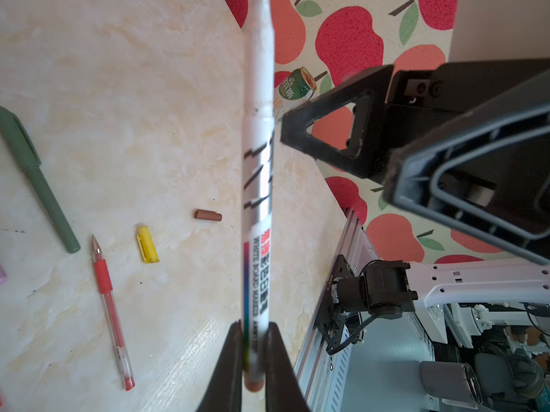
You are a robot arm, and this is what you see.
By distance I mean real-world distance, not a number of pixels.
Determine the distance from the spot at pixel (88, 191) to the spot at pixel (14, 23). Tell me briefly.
~189mm
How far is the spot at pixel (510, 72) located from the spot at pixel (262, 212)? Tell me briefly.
Approximately 118mm.
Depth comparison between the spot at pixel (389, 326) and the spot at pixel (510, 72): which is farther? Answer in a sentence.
That's the spot at pixel (389, 326).
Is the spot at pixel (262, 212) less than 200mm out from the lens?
Yes
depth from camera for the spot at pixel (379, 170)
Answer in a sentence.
The spot at pixel (379, 170) sits about 166mm away.
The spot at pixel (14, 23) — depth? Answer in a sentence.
That's 217mm.
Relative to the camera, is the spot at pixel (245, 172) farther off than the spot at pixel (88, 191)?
No
